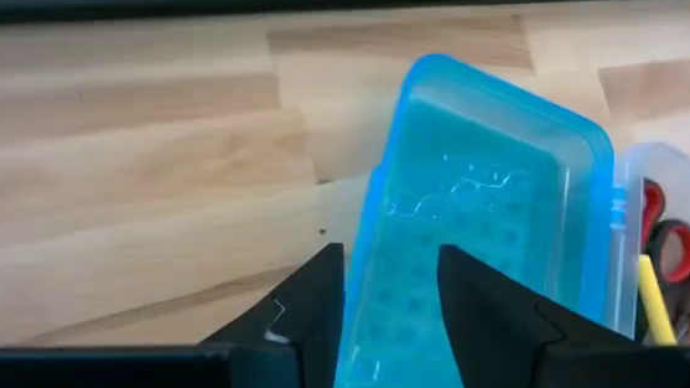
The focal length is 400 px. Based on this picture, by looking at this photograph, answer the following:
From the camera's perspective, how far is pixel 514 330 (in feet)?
0.207

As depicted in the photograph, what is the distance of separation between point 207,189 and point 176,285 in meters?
0.048

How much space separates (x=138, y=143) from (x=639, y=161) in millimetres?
313

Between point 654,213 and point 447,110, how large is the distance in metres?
0.153

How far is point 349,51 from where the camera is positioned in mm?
235

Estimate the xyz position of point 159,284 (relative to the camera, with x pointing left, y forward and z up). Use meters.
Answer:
(0.086, 0.188, -0.042)

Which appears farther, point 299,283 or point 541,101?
point 541,101

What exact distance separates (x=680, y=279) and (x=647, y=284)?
0.047m

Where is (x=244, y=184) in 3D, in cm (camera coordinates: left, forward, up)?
(5.1, 20.6, 0.5)

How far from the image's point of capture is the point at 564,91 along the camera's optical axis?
0.272 m

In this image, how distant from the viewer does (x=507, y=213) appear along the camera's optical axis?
0.240 m

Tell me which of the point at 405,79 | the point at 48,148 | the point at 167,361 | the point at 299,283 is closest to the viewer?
the point at 167,361

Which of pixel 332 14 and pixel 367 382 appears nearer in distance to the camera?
pixel 367 382

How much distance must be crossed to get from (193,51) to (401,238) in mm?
150

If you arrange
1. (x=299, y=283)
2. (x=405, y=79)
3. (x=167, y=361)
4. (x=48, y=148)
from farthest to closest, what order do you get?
(x=405, y=79), (x=48, y=148), (x=299, y=283), (x=167, y=361)

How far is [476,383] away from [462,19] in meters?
0.242

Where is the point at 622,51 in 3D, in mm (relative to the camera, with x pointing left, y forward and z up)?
(-210, 294, 108)

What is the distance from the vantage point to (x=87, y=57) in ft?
0.649

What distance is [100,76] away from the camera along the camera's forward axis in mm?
198

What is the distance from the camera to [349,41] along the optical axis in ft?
0.775

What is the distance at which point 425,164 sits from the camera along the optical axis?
23.3 centimetres

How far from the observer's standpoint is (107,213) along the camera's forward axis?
0.188 metres

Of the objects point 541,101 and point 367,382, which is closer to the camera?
point 367,382
